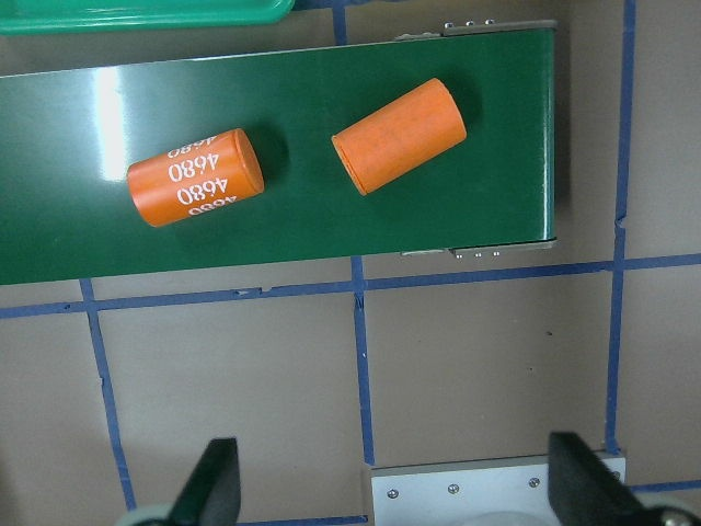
(1) Gripper-to-orange cylinder @ column 198, row 178 alignment offset, please. Tell me briefly.
Solution: 116 millimetres left and 94 millimetres up, then it's aligned.
(2) Tell me how much farther the gripper must advance to line up with the orange cylinder @ column 198, row 178. Tell me briefly.
Solution: That'd be 194 millimetres.
